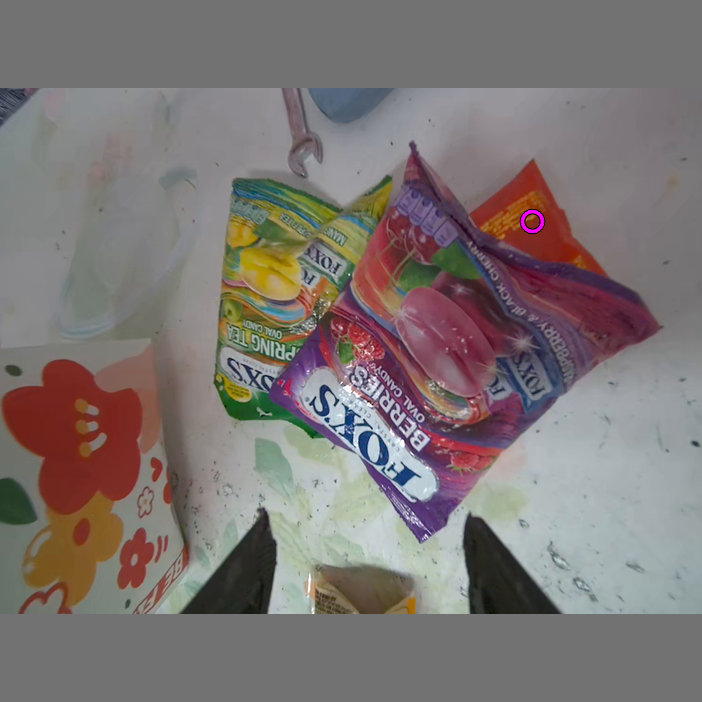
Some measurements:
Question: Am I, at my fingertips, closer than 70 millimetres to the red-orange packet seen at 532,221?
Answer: no

